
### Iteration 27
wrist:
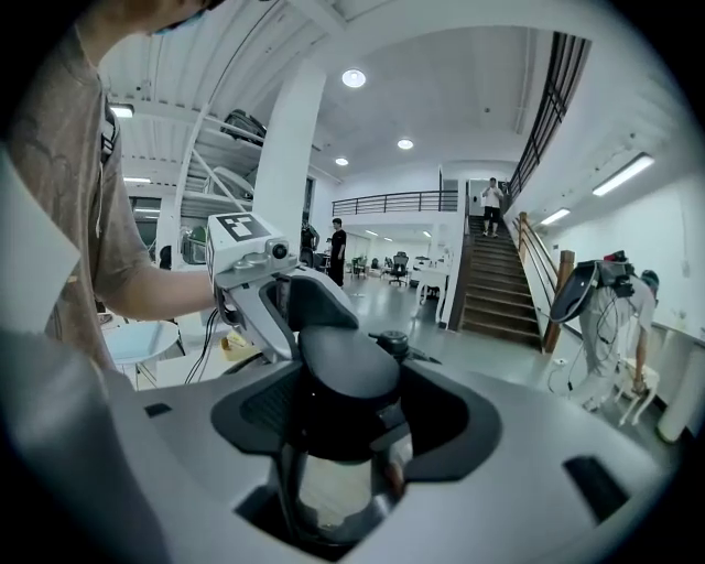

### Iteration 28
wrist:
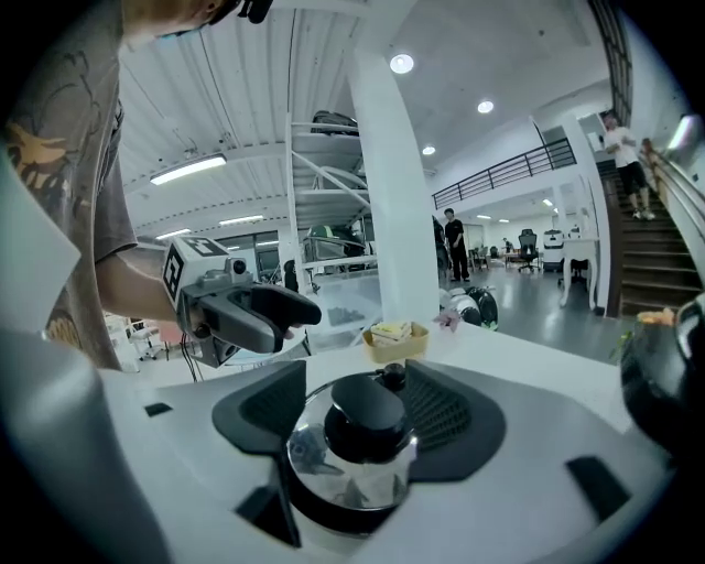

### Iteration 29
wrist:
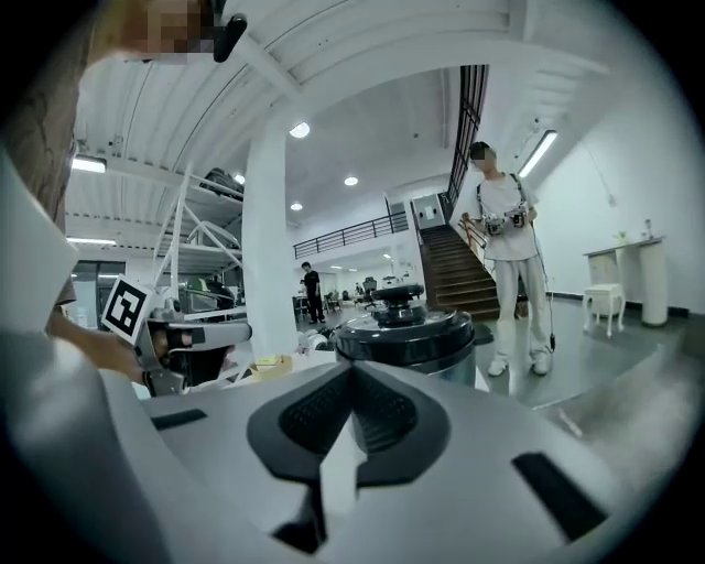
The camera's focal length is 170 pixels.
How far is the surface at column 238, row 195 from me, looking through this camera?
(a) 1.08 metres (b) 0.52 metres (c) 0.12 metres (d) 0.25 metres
(a)
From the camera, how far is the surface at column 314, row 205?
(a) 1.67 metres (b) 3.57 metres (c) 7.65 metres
(c)
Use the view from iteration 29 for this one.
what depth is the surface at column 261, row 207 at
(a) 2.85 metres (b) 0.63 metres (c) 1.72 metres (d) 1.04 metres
(d)
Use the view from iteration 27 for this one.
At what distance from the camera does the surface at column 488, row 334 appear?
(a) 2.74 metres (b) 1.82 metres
(b)
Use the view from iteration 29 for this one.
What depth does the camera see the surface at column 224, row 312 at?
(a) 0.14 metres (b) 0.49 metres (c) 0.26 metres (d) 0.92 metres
(d)
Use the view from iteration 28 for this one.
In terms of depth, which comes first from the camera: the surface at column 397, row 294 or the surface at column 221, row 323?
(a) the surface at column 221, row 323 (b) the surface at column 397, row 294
(a)
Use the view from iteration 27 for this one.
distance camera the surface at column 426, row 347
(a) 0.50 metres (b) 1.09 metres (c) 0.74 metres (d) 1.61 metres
(d)
